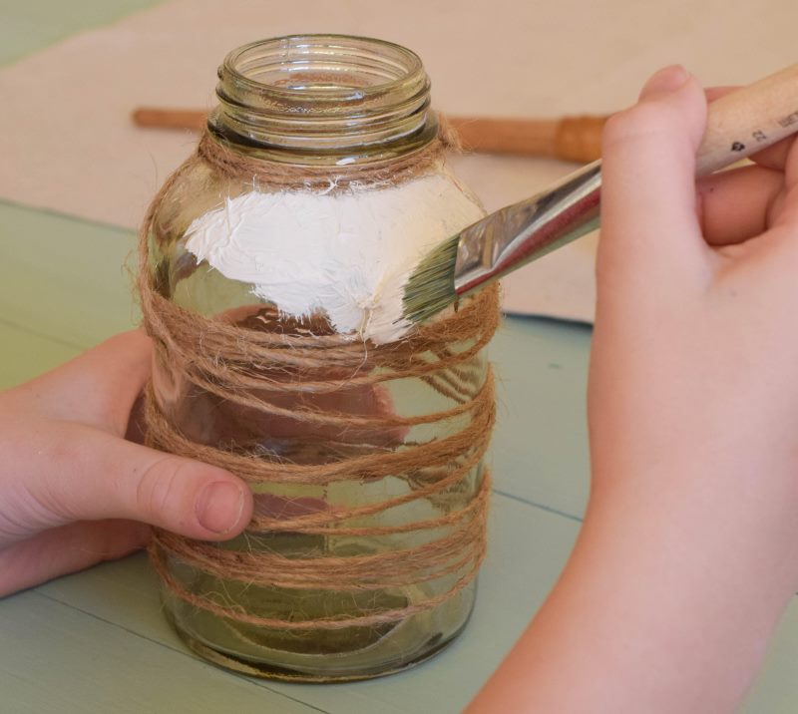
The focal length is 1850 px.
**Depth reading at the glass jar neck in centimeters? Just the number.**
47.9

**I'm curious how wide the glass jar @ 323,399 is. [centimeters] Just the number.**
9.3

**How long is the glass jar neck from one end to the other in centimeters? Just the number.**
5.6

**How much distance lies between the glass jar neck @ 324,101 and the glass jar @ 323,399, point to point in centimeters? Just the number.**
8.4

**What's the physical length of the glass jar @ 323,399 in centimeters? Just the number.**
17.7

